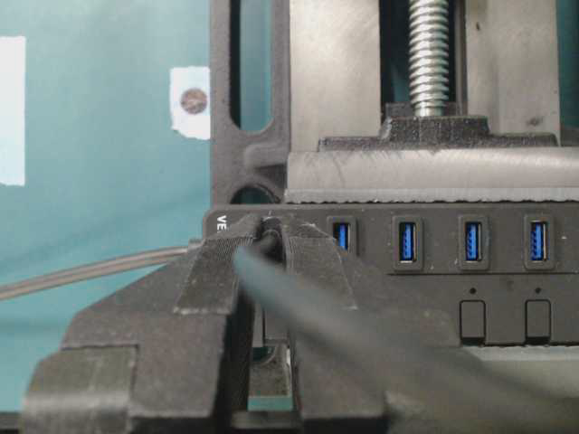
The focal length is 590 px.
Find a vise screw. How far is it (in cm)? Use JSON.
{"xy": [431, 53], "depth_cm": 19.9}
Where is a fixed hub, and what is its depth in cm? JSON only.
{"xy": [507, 312], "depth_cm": 18.5}
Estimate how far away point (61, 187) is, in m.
0.242
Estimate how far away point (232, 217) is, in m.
0.190
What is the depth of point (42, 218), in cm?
24.2
